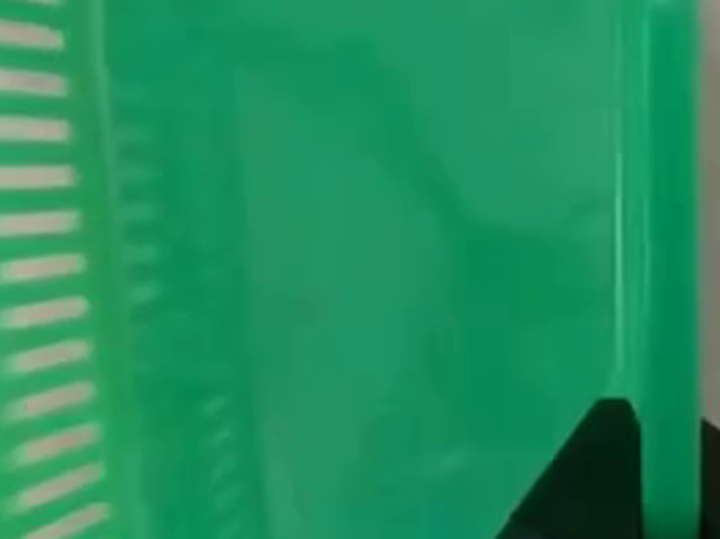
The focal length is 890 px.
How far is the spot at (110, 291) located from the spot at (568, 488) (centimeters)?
roughly 12.0 cm

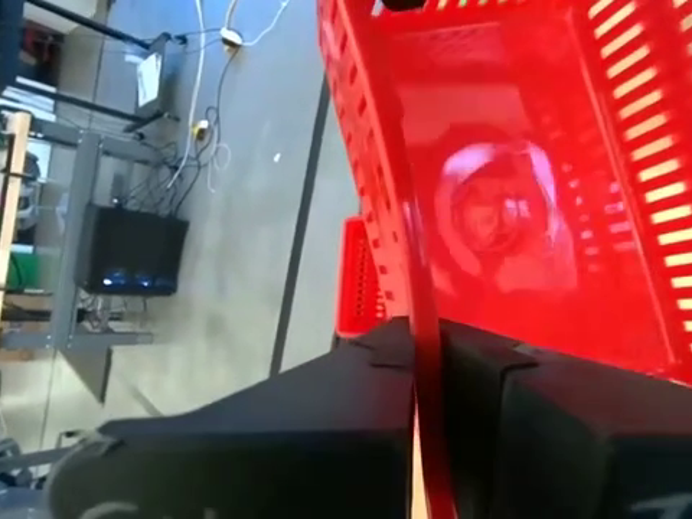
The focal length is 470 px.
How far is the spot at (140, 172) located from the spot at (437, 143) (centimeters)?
roughly 299.7 cm

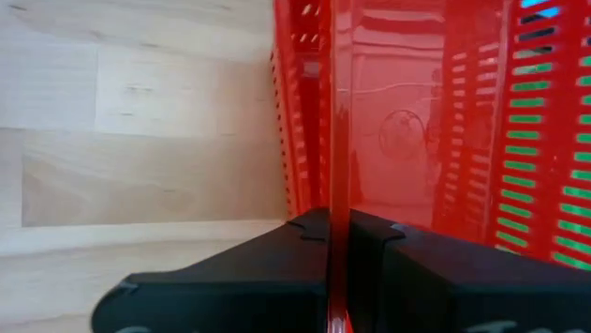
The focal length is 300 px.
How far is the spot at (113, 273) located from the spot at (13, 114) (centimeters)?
roughly 8.9 cm

